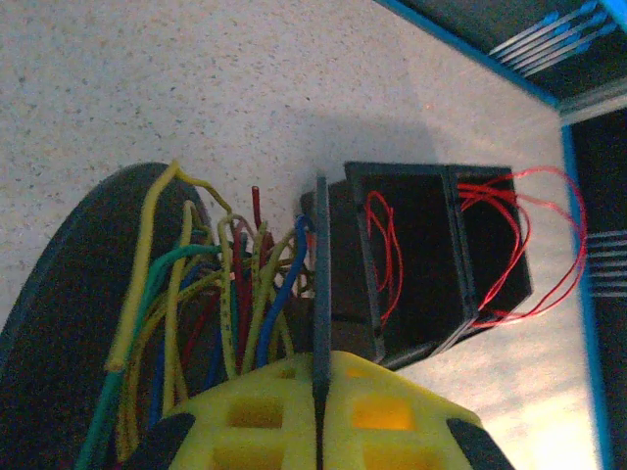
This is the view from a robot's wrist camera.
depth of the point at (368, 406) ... 7.1 centimetres.
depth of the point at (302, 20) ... 37.3 centimetres.
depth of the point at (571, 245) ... 67.7 centimetres.
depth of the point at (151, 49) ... 28.1 centimetres.
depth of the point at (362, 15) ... 42.7 centimetres.
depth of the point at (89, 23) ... 25.8 centimetres.
